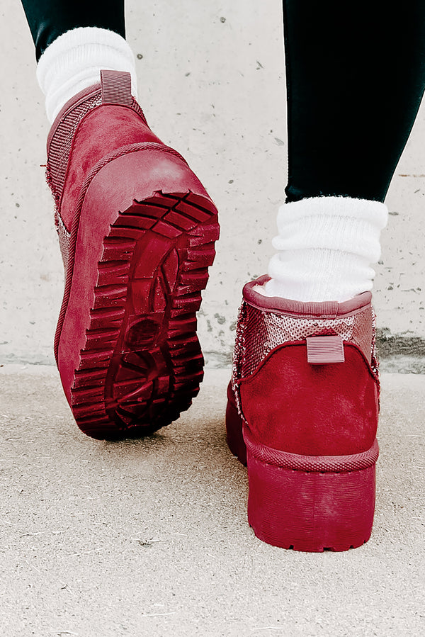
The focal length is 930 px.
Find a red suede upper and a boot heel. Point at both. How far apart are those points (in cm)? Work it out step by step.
Red suede upper: at (312, 402), depth ≈ 60.3 cm
Boot heel: at (312, 499), depth ≈ 60.0 cm
Difference across the image ≈ 6.3 cm
Depth difference = 60.3 − 60.0 = 0.3 cm
Straight-line distance = √(difference across the image² + depth difference²) = √(6.3² + 0.3²) = 6.3 cm
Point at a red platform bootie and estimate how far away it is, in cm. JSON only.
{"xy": [127, 263], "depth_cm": 62.0}
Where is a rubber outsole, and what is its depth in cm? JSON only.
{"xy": [146, 318], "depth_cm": 64.7}
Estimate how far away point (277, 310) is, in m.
0.620
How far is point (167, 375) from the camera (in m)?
0.687
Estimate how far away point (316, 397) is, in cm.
60.2
